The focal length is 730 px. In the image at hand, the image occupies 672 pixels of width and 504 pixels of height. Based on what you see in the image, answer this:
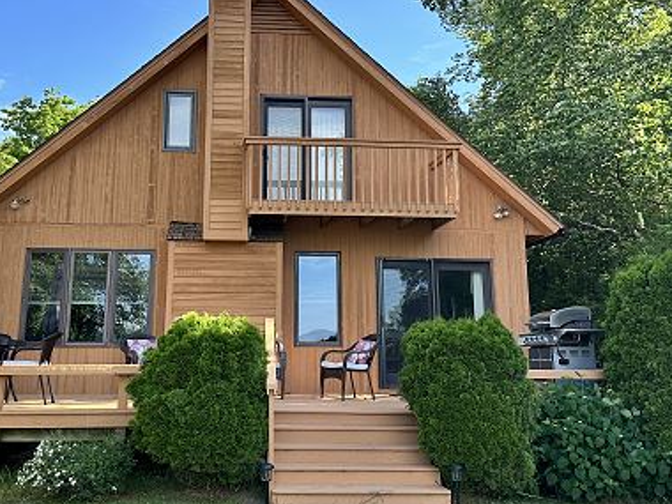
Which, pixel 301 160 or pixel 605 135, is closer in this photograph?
pixel 301 160

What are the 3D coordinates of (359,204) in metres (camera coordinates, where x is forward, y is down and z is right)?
(10.19, -0.67, 0.32)

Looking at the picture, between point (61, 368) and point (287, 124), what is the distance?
18.1 ft

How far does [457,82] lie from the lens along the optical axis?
19.5 metres

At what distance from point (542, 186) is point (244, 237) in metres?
8.22

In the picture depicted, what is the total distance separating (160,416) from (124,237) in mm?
4389

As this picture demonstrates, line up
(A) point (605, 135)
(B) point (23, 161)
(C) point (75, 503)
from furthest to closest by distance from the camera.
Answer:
(A) point (605, 135) > (B) point (23, 161) > (C) point (75, 503)

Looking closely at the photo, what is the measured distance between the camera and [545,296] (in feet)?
54.9

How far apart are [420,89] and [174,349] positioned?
51.8 ft

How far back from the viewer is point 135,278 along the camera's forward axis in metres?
10.6

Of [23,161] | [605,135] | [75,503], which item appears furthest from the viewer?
[605,135]

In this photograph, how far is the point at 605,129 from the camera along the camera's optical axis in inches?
579

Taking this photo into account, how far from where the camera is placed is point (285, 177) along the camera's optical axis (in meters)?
10.4

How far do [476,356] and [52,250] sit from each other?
21.0ft

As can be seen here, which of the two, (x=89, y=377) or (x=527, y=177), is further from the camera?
(x=527, y=177)

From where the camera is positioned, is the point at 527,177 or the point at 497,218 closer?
the point at 497,218

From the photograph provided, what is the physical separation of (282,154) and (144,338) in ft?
10.6

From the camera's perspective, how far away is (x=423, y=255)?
11.3 m

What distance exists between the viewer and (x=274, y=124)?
1135 cm

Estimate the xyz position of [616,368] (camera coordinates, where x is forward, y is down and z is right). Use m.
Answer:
(7.98, 1.19, 2.89)

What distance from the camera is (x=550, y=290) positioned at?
54.8 ft

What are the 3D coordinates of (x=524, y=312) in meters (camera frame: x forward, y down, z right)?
(11.40, 0.89, 2.81)

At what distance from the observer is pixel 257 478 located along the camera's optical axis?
722cm
